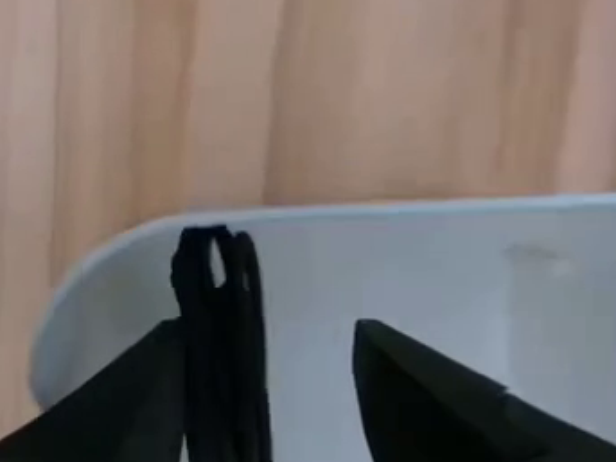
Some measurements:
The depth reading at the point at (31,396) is 148 millimetres.
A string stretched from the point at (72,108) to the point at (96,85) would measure 9 millimetres.
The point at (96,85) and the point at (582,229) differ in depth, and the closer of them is the point at (96,85).
